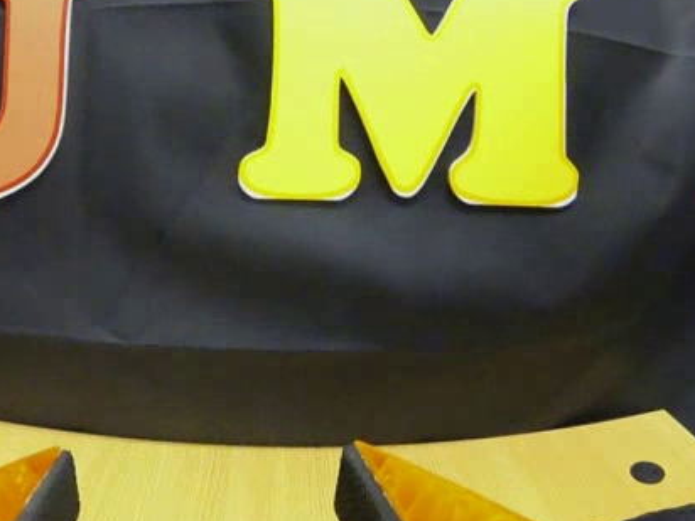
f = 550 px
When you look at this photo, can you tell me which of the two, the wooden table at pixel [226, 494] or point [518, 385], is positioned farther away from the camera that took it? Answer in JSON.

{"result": "point [518, 385]"}

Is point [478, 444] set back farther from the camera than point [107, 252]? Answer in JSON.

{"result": true}

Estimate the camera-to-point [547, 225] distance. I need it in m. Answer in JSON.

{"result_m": 0.572}

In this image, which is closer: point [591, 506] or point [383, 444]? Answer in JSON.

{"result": "point [591, 506]"}

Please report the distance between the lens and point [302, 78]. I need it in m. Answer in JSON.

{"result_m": 0.497}

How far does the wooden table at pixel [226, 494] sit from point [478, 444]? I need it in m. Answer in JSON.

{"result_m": 0.343}

